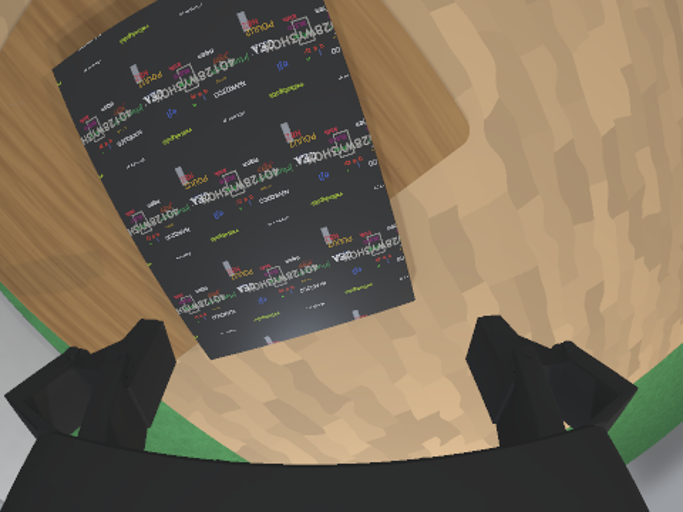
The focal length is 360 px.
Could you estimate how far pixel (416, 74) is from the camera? Approximately 180 millimetres.
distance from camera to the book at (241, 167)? Approximately 185 millimetres.
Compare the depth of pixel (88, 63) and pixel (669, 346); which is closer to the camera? Pixel (88, 63).
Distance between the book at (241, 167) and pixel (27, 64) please Approximately 163 millimetres.
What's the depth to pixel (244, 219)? Approximately 200 millimetres.
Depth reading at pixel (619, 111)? Approximately 197 millimetres.
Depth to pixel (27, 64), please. Approximately 142 millimetres.
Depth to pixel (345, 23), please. Approximately 163 millimetres.
